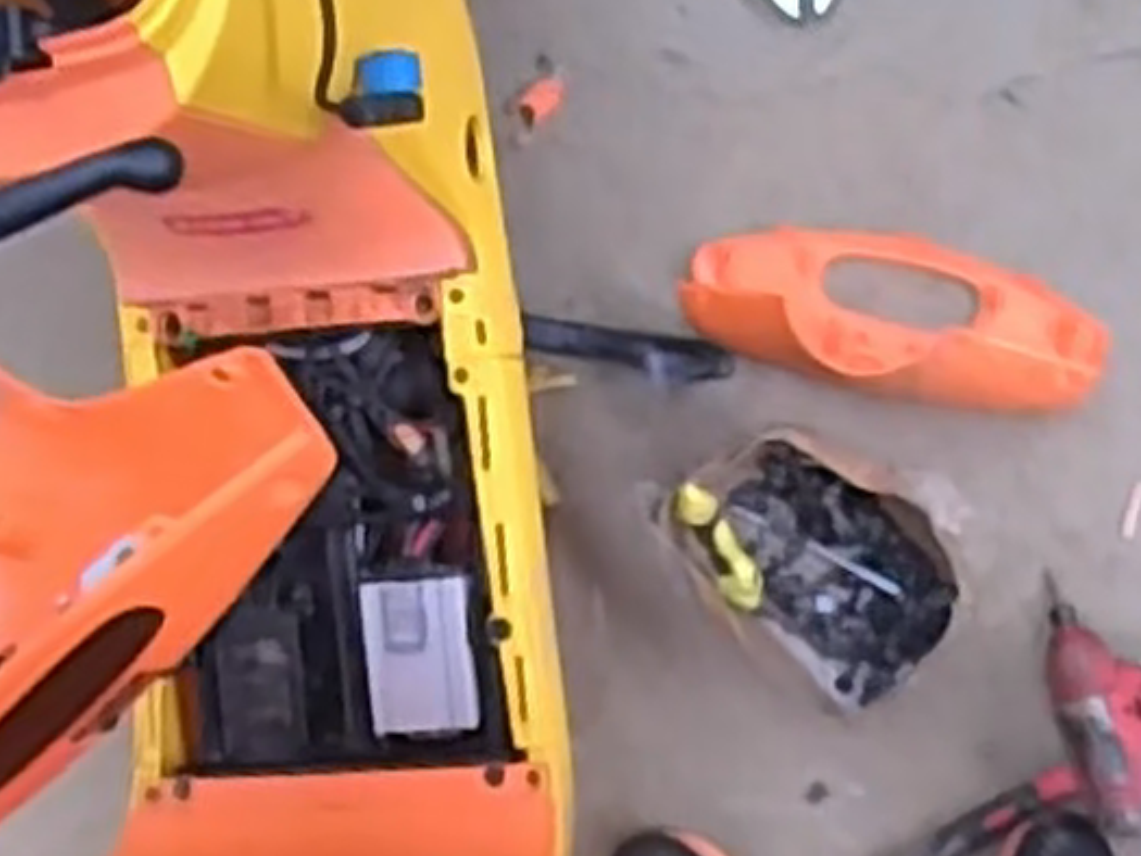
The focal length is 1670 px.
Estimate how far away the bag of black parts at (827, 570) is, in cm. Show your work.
Edges: (707, 461), (931, 653)
Physical size: about 21.0 cm
Apparent size = sqrt((931 - 707)^2 + (653 - 461)^2) = 295 px
Distance from the camera = focal length * physical size / apparent size = 1670 * 21.0 / 295 = 118.9 cm
